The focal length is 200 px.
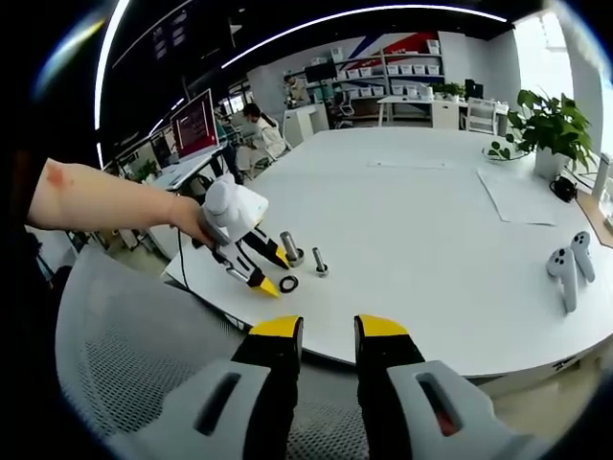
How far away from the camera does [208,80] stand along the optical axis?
3841 millimetres

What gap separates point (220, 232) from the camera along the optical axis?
22.8cm

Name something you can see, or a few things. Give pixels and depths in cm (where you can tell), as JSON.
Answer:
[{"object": "mesh chair", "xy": [124, 355]}, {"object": "thick stud", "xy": [290, 247], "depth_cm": 35.0}, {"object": "potted plant", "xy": [551, 129]}, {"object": "washer", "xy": [288, 284], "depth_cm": 34.2}]

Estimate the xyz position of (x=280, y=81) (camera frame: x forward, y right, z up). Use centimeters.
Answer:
(467.4, -118.3, 424.1)

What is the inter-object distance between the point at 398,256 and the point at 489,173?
0.49 m

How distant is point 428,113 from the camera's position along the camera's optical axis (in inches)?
153.36

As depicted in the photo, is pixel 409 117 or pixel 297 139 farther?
pixel 409 117

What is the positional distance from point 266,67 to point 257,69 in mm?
289

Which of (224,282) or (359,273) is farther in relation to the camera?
(224,282)

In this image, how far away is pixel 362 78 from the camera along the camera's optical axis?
4.34 m

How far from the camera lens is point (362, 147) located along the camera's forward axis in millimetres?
824

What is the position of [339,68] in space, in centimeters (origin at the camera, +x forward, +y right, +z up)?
(448.6, 53.4, 459.7)

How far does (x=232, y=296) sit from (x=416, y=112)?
542.8 cm

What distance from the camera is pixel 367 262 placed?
343 millimetres

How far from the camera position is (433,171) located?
54.1 cm

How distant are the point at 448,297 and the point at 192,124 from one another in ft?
3.30

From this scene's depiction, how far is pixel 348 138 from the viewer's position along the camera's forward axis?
3.198ft
